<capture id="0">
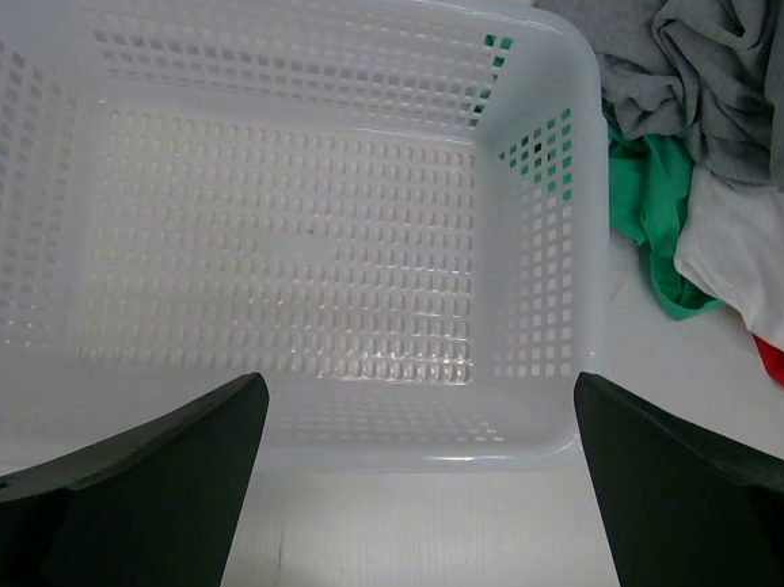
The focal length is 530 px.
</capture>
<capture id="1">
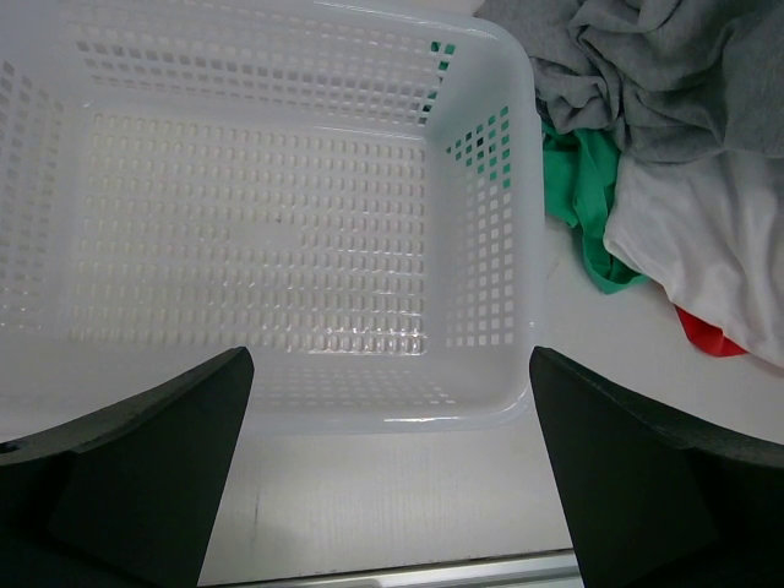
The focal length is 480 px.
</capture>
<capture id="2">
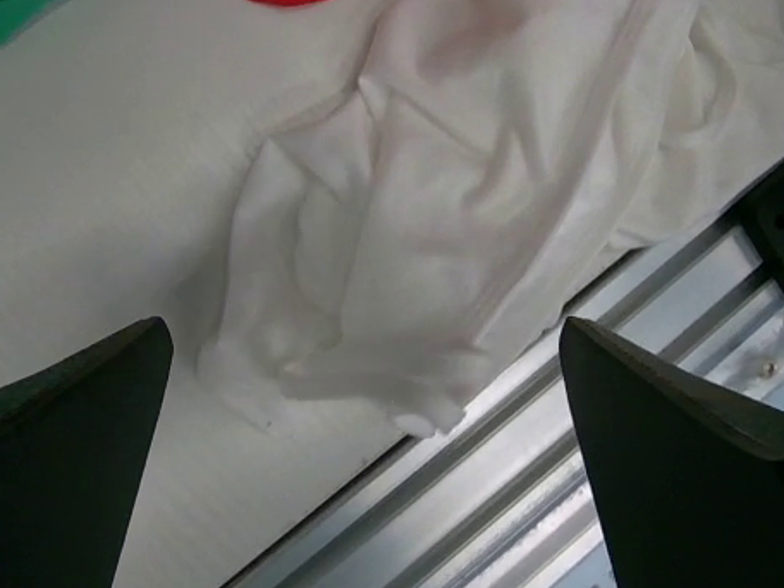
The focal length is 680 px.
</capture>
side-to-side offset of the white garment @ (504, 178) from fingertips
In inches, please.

1.9 to the right

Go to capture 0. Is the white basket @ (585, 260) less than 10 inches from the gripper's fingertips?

yes

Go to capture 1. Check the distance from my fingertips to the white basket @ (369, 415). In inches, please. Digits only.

5.0

